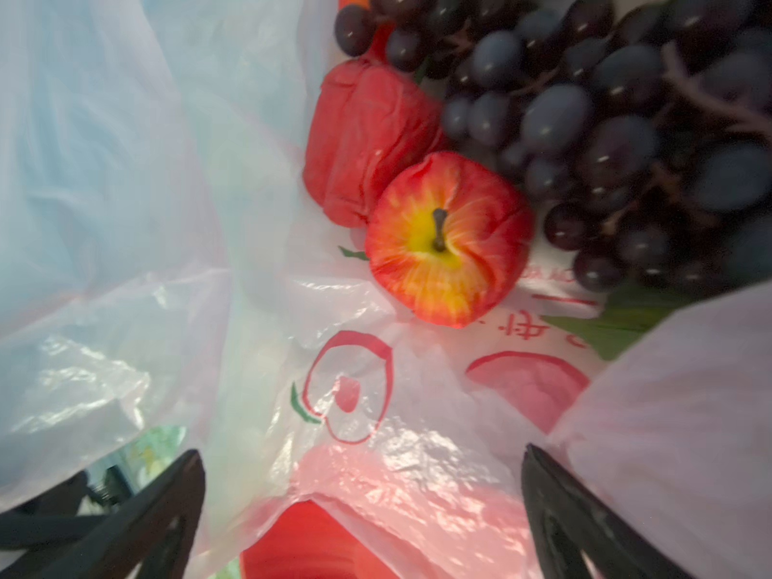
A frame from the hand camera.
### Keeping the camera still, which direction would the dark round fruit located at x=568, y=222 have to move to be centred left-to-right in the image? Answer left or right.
left

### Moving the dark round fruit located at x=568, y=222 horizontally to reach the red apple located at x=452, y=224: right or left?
left

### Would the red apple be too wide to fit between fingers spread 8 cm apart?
no

